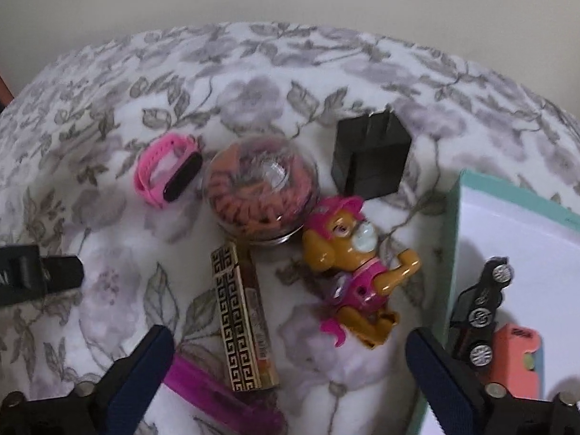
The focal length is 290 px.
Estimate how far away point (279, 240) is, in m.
0.167
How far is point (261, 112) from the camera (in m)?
0.229
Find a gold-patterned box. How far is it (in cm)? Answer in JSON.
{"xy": [242, 320], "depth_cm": 13.9}
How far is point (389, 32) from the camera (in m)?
0.279
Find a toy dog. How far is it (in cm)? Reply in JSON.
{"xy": [354, 263], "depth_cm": 13.8}
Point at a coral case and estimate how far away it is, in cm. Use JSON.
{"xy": [516, 360], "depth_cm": 10.5}
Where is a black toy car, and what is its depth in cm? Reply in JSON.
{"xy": [480, 306], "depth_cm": 11.9}
